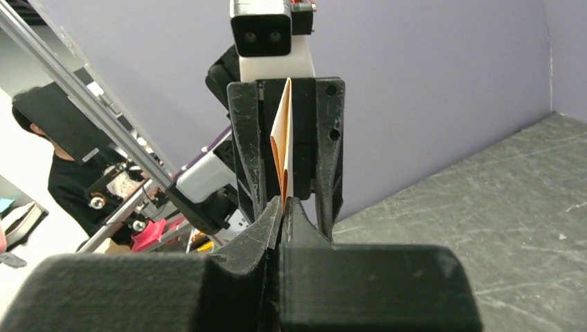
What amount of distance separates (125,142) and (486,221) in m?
0.85

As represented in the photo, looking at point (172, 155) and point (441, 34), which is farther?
point (172, 155)

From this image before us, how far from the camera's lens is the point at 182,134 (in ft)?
2.61

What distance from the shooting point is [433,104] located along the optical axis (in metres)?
0.79

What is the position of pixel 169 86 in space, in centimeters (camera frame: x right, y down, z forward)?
(-32.0, -19.4, 73.9)

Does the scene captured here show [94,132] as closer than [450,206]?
No

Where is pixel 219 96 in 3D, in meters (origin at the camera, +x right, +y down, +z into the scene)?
(-0.086, -0.074, 0.327)

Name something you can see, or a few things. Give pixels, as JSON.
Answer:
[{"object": "letter", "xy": [282, 145]}]

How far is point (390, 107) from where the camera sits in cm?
78.3

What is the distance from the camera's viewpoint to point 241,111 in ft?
0.70

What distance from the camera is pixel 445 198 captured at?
0.78 metres

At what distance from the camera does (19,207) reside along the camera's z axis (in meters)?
2.42

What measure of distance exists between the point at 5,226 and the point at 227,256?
312.5cm

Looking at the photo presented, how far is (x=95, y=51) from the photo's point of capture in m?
0.69

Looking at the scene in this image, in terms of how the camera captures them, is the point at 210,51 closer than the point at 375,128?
Yes

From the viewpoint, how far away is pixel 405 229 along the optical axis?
2.506ft

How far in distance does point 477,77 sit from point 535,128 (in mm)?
222

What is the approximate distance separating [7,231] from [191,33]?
2.59m
